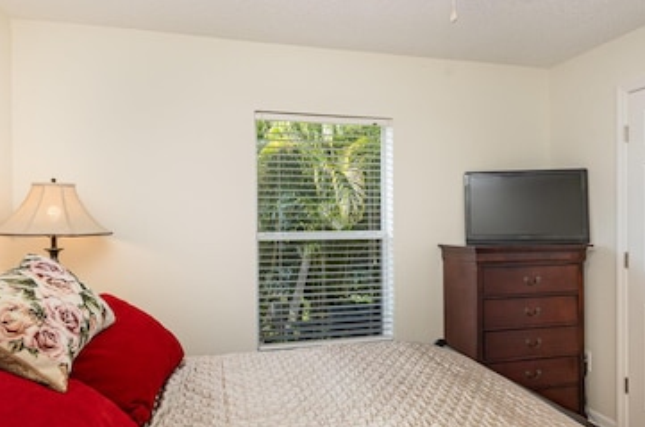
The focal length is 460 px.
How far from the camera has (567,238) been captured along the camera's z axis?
2.97 metres

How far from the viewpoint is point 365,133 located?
10.2 feet

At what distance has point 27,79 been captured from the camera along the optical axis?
8.62 ft

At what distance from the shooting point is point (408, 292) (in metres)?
3.09

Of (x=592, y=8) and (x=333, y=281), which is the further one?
(x=333, y=281)

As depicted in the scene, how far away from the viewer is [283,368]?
187 centimetres

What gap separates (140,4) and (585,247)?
293cm

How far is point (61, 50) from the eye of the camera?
8.75 feet

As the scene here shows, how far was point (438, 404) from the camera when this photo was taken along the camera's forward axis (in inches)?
56.9

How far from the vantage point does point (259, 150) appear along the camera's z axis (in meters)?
2.95

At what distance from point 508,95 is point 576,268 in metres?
1.33

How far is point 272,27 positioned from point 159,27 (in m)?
0.65

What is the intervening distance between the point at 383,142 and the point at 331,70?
0.59 metres

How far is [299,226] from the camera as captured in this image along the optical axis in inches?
119

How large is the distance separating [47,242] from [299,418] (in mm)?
2078

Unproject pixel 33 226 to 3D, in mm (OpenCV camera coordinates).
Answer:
(-1375, 63, 2232)

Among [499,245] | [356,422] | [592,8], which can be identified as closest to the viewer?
[356,422]

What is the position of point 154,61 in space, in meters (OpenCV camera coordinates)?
(-0.99, -0.90, 2.78)

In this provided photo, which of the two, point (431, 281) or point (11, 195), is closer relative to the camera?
point (11, 195)

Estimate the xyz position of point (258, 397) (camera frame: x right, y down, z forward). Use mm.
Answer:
(-218, 635, 1574)

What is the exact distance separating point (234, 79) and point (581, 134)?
2333mm

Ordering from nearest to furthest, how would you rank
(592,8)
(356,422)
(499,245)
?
(356,422), (592,8), (499,245)

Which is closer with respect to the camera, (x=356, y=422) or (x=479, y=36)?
(x=356, y=422)
